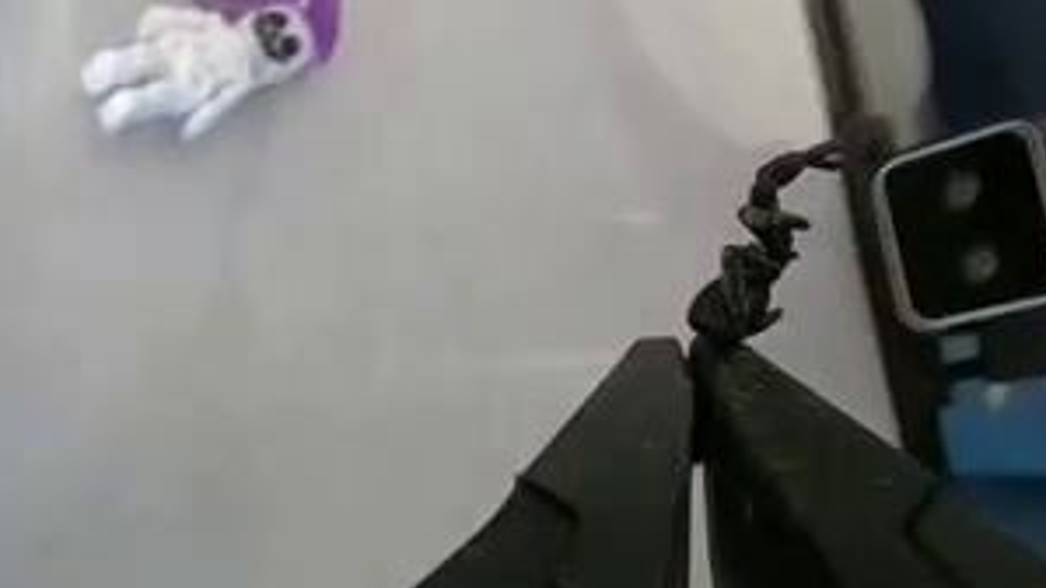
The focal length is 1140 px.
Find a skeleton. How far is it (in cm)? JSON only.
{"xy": [201, 61], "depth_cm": 17.1}
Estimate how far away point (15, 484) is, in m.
0.146
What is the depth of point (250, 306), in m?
0.175
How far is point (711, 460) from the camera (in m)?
0.093
